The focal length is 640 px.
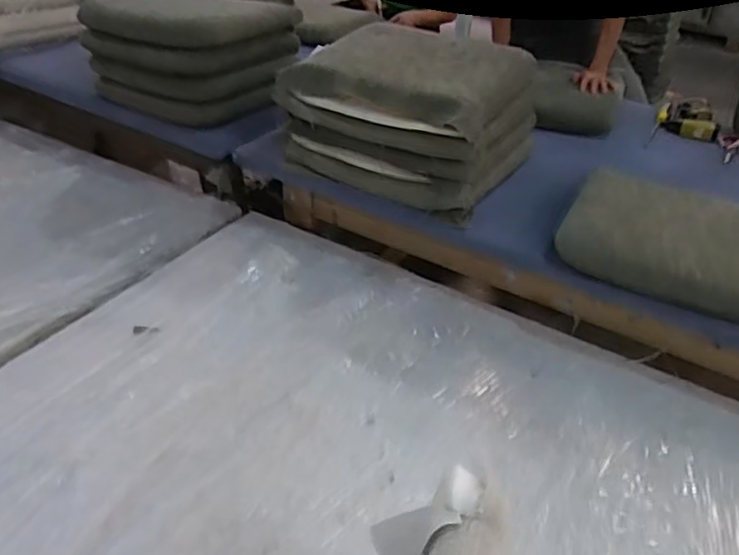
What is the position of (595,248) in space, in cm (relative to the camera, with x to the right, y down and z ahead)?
(41.2, -5.4, 115.9)

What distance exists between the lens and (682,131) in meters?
1.687

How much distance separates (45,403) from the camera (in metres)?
1.022

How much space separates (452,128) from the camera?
116.6cm

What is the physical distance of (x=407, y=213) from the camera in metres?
1.358

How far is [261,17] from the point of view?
1.591m

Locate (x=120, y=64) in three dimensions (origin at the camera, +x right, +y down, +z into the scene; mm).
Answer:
(-616, -528, 1577)

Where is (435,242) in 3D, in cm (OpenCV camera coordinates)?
(14.0, -7.5, 135.0)

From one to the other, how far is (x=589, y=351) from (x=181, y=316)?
2.532 ft

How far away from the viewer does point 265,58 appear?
5.399 feet

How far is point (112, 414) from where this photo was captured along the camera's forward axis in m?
1.014

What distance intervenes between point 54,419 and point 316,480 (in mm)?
424

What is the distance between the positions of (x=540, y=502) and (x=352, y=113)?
31.35 inches

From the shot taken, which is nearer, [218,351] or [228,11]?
[218,351]

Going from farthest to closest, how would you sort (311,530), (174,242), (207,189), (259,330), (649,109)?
(649,109) → (207,189) → (174,242) → (259,330) → (311,530)

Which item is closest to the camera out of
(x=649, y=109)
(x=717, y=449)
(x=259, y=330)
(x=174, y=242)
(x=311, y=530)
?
(x=311, y=530)

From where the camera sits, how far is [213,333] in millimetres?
1172

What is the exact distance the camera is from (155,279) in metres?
1.307

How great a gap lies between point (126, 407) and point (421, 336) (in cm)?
53.5

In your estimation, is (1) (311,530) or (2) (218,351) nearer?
(1) (311,530)

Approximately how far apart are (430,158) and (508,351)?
1.302ft

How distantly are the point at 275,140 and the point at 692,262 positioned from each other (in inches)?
35.88
